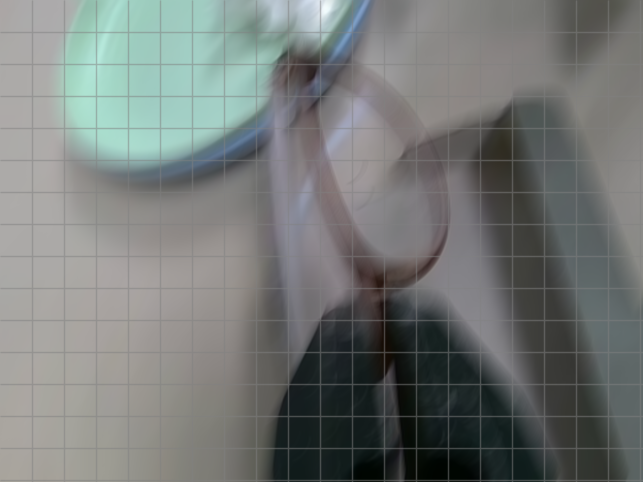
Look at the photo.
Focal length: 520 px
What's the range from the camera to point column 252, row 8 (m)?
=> Approximately 0.256 m
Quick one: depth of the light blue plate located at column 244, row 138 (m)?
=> Approximately 0.224 m
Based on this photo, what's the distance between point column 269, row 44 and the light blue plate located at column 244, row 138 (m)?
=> Approximately 0.059 m
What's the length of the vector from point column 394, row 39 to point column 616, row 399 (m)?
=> Approximately 0.165 m
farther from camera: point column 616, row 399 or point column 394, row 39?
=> Point column 394, row 39
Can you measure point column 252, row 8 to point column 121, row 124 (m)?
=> Approximately 0.092 m
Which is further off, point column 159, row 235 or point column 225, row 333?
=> Point column 159, row 235
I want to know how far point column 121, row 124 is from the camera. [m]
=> Approximately 0.275 m
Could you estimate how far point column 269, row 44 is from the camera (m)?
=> Approximately 0.252 m
